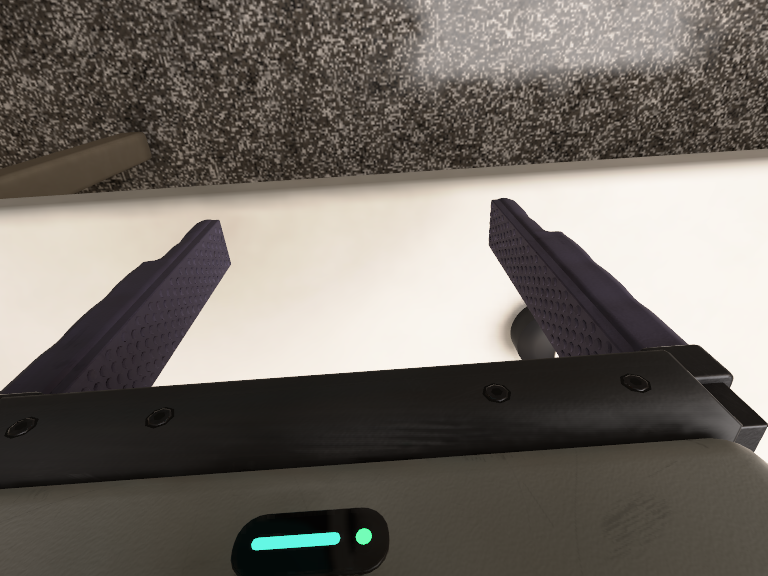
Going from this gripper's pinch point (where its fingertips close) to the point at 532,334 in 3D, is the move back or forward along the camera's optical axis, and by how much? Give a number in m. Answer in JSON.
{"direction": "forward", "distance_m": 0.087}

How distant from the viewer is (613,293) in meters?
0.119

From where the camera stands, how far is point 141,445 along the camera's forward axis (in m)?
0.068

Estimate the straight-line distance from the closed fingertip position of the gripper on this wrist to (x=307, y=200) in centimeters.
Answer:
7.6

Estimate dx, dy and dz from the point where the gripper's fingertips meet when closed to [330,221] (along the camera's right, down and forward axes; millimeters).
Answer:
(-22, -16, 66)

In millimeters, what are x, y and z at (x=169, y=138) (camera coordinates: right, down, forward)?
(-479, -334, 940)

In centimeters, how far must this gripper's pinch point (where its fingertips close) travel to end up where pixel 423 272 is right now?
9.7

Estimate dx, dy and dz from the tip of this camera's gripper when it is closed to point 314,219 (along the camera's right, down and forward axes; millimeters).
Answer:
(-32, -17, 65)

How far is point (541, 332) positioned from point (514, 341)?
0.079 ft

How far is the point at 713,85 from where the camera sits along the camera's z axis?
0.925 metres

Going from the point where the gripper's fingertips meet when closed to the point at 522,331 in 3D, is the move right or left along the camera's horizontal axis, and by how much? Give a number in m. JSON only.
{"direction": "right", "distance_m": 0.111}

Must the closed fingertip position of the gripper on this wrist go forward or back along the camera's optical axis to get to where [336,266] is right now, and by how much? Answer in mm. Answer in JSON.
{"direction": "forward", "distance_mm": 82}

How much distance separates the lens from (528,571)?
4.7cm

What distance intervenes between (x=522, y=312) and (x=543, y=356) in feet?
0.112

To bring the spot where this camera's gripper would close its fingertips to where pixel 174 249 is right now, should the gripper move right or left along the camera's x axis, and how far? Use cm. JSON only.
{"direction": "left", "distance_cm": 7.1}

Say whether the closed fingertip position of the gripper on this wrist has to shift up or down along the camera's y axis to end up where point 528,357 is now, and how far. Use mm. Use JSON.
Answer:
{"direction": "down", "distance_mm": 77}

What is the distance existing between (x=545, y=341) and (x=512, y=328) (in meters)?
0.027

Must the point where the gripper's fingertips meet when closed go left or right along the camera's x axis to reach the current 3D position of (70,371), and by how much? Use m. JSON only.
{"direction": "left", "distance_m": 0.065}

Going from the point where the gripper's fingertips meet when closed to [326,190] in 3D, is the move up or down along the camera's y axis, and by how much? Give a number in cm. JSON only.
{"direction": "up", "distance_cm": 3.5}

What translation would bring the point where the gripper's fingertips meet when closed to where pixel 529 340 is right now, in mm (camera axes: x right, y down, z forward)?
(115, 64, 89)
